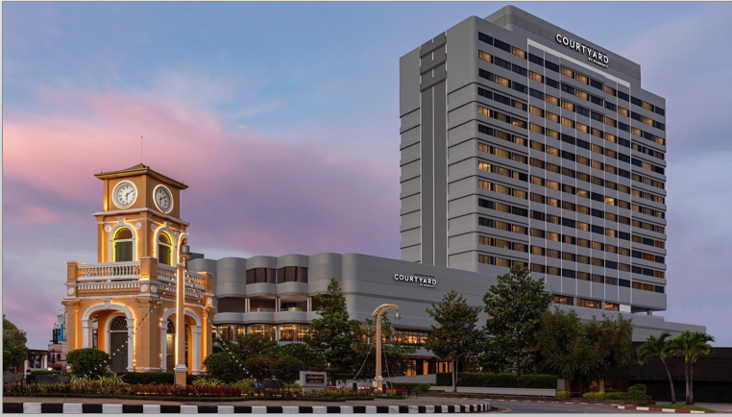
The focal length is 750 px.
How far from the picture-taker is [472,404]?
122 feet

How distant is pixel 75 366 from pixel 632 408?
104 feet

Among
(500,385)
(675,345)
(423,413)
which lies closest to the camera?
(423,413)

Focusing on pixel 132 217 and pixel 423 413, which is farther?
pixel 132 217

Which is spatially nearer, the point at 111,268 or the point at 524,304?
the point at 111,268

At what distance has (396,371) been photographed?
66250mm

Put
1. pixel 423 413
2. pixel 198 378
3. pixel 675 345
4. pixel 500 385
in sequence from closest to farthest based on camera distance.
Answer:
pixel 423 413 → pixel 198 378 → pixel 675 345 → pixel 500 385

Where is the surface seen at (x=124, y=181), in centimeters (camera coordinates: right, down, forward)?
(-1336, -151, 4144)

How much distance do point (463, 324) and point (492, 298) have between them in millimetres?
3804

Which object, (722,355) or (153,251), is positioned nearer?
(153,251)

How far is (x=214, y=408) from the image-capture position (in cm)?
2584

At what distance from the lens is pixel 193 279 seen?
44219 mm

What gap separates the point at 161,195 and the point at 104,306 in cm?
716

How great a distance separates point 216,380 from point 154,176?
1224 cm

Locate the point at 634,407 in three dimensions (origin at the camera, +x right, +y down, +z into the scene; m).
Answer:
(16.36, 12.14, 45.66)

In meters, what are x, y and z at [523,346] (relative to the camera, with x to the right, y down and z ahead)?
(13.60, 11.93, 64.88)

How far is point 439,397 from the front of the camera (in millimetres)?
51781

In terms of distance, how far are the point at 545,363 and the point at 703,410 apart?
1692cm

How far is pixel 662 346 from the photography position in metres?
53.4

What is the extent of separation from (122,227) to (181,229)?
3743 millimetres

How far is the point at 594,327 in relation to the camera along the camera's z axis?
58.6 meters

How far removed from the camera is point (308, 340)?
210 feet

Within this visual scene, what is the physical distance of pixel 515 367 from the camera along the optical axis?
218ft
